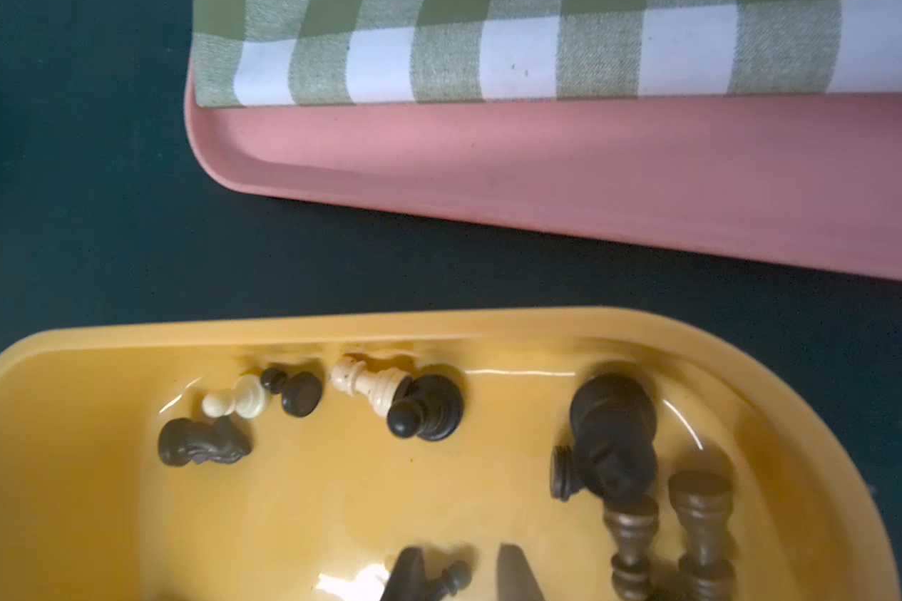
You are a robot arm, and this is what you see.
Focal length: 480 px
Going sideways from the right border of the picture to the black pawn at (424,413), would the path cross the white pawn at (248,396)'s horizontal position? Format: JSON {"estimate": "no"}
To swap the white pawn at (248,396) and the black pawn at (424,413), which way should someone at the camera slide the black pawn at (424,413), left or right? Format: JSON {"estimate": "left"}
